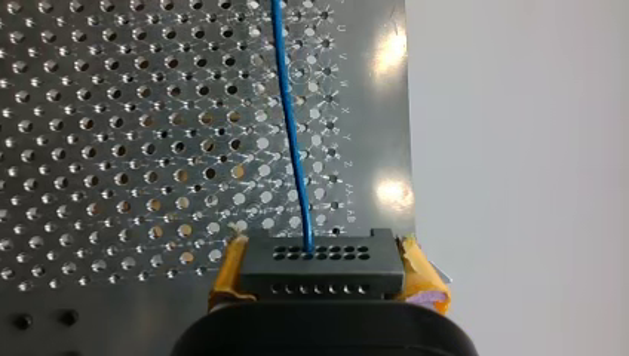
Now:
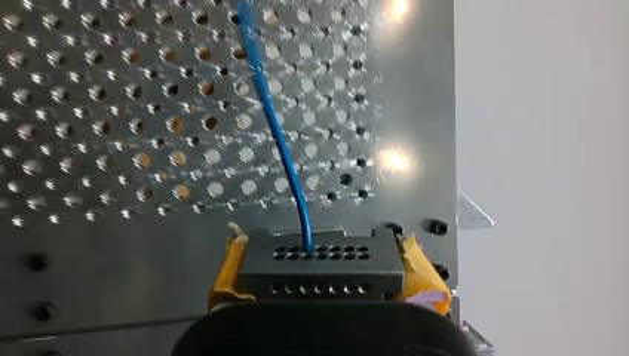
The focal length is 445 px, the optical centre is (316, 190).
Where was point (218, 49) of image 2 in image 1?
[217, 115]
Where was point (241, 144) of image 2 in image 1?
[235, 190]
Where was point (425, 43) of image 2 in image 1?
[385, 107]
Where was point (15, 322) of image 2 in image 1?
out of view
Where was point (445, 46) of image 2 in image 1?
[403, 109]
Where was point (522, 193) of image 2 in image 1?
[474, 227]
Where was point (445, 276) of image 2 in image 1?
hidden
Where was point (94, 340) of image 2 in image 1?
out of view
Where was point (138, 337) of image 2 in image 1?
out of view
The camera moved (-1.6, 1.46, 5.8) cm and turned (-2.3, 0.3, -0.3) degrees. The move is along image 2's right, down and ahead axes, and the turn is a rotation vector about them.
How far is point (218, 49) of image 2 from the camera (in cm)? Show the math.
Match in image 1: (217, 115)
Lens distortion: small
With the camera's turn undone = (217, 115) rotated by (2.3, -0.3, 0.3) degrees = (214, 96)
Parallax in y = 96 − 49 = 47 px
Pixels from centre = 96 − 190 = -94 px
Depth = (focal length × move down − pixels from centre × move ahead) ÷ parallax = (445 × 1.46 − (-94) × 5.8) ÷ 47 = (649.7 − (-545.2)) ÷ 47 = 1194.9 ÷ 47 = 25.4 cm
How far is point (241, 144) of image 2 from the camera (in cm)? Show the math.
Match in image 1: (235, 190)
Lens distortion: small
With the camera's turn undone = (235, 190) rotated by (2.3, -0.3, 0.3) degrees = (233, 172)
Parallax in y = 172 − 144 = 28 px
Pixels from centre = 172 − 190 = -18 px
Depth = (focal length × move down − pixels from centre × move ahead) ÷ parallax = (445 × 1.46 − (-18) × 5.8) ÷ 28 = (649.7 − (-104.4)) ÷ 28 = 754.1 ÷ 28 = 26.9 cm
